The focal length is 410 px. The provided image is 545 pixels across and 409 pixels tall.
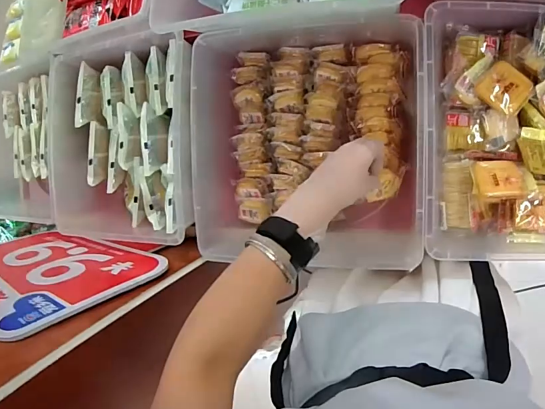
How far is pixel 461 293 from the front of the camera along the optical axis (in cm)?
43.1

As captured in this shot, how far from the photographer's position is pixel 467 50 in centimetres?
42.5

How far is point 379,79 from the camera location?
51.6 cm

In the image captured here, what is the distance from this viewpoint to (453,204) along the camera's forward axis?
471 millimetres

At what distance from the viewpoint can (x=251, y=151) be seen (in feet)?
1.97

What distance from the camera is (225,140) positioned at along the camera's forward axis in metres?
0.60

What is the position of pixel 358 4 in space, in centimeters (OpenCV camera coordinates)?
(8.4, -22.6, 42.1)

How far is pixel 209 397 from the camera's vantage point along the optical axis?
0.30m

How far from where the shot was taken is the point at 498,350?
35.0 centimetres

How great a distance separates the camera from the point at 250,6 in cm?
47.5

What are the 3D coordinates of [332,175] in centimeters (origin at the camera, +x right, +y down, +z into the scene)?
(6.6, -3.1, 44.7)

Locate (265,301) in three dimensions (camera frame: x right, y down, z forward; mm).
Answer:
(-10, 89, 379)
